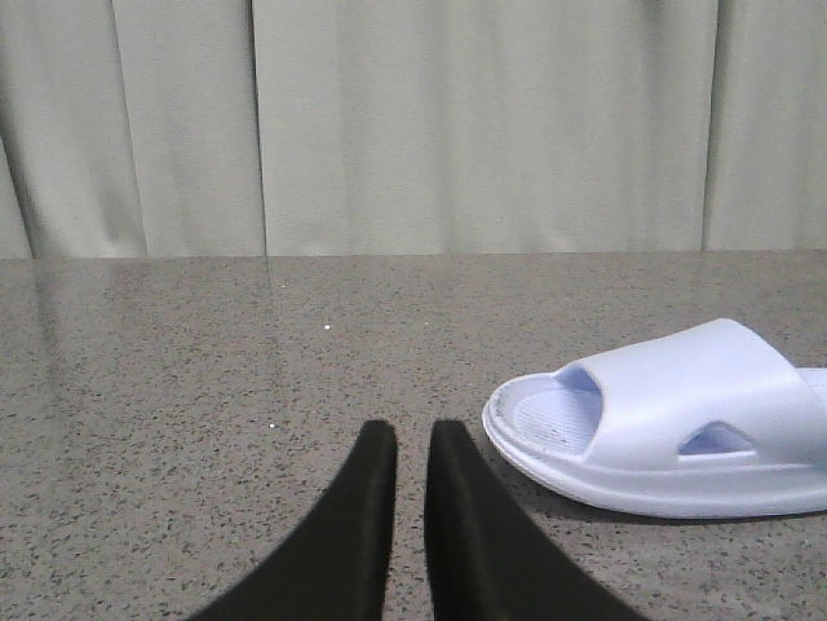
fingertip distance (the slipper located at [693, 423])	18cm
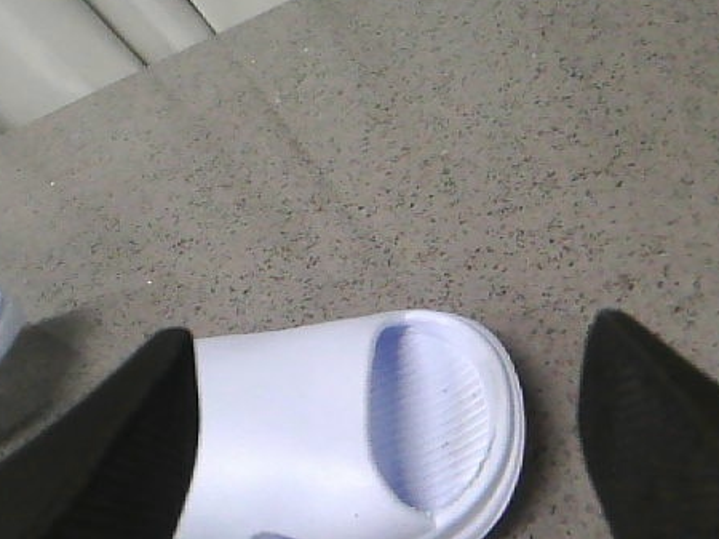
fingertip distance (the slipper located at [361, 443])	15cm
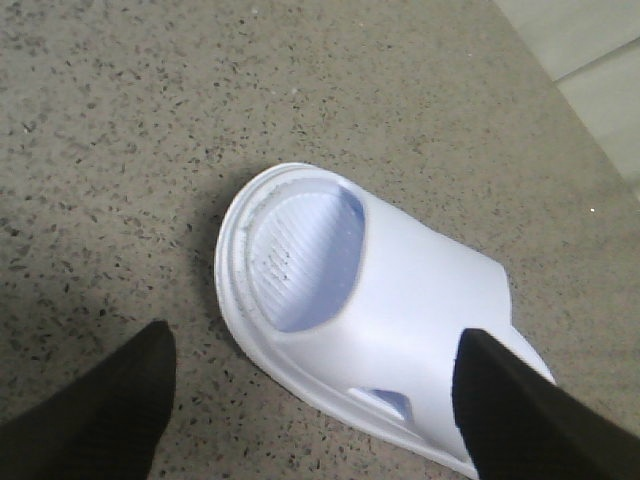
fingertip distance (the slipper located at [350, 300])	7cm
